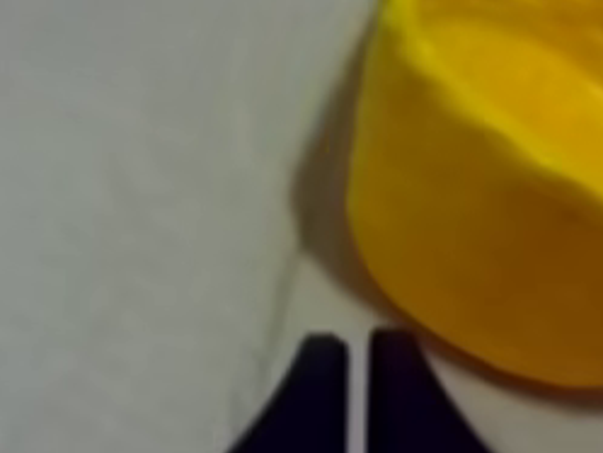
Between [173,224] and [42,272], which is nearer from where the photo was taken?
[42,272]

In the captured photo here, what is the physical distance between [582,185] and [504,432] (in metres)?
0.111

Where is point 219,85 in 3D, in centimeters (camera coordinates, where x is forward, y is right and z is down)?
(37.4, -3.3, -5.6)

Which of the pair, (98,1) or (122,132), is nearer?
(122,132)

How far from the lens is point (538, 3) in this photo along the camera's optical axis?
43.4 centimetres

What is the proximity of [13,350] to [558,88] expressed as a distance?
284 millimetres

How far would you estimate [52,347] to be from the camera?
284 millimetres

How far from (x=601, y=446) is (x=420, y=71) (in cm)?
16.1

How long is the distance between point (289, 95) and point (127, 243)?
10.4 centimetres

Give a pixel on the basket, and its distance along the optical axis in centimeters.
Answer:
(596, 124), 43.2 centimeters

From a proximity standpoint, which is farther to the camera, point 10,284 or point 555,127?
point 555,127

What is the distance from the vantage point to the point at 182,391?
0.951 ft

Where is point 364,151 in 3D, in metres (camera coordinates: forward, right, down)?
(0.299, 0.020, -0.024)

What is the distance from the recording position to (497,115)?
9.59 inches

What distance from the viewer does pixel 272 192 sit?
34.9 centimetres

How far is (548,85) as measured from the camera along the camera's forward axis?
0.437 metres

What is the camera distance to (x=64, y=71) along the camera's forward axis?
352mm

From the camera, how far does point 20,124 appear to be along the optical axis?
331mm
